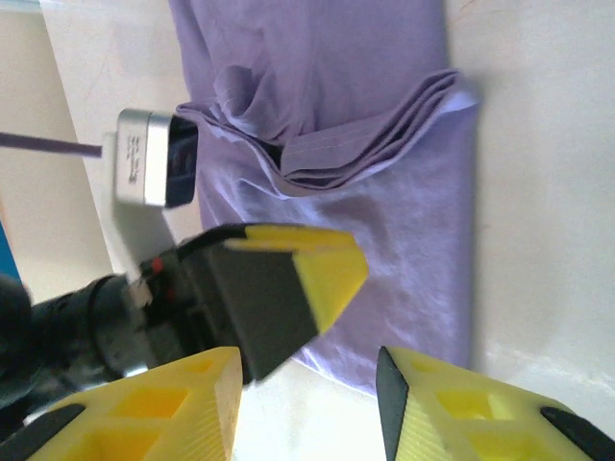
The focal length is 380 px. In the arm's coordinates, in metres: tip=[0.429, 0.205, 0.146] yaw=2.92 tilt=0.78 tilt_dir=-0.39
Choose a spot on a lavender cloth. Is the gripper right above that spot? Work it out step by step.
Lavender cloth: pixel (330, 109)
Spot straight below the gripper: (497, 235)
Offset right in the picture ≈ -0.101 m
Offset up in the picture ≈ 0.055 m
Picture right, in the arm's axes = (cos(yaw), sin(yaw)) = (cos(2.92), sin(2.92)) = (-0.976, 0.220)
Picture up, in the arm's axes = (-sin(yaw), cos(yaw)) = (-0.220, -0.976)
Move = offset right · picture right + offset up · picture up = -0.101 · (-0.976, 0.220) + 0.055 · (-0.220, -0.976) = (0.086, -0.076) m
New position = tip + move = (0.429, 0.205) + (0.086, -0.076) = (0.515, 0.129) m
Length of the move = √(0.086² + (-0.076)²) = 0.115 m
Lined up (within 0.02 m)? 0.115 ≥ 0.02, so no
